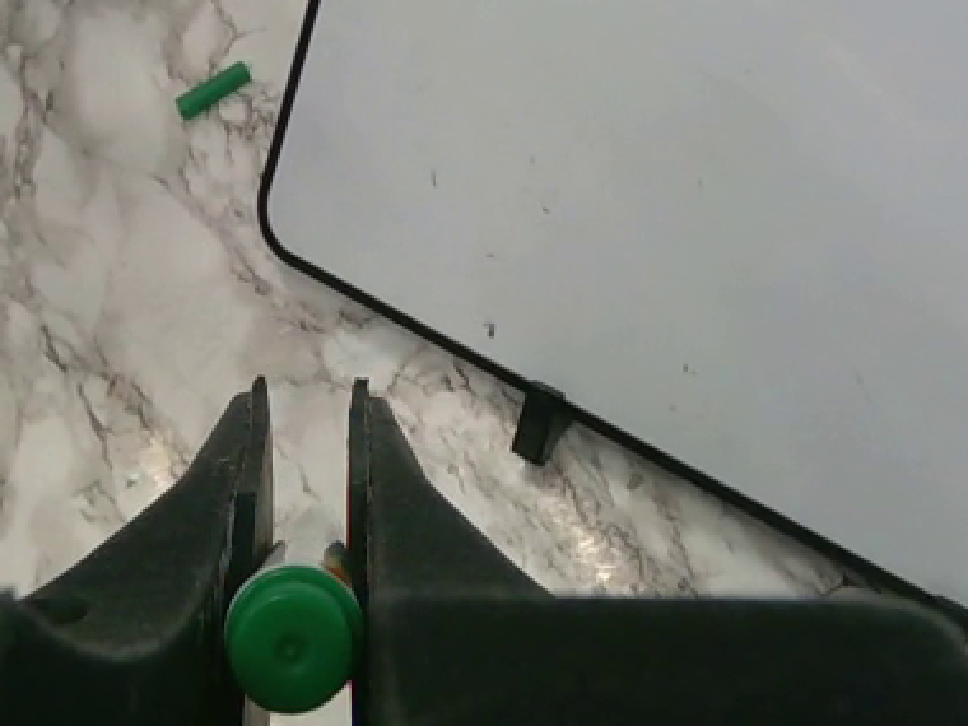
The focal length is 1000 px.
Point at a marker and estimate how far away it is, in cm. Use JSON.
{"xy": [294, 635], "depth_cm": 7.9}
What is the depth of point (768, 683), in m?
0.037
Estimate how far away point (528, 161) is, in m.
0.366
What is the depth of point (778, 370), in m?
0.327
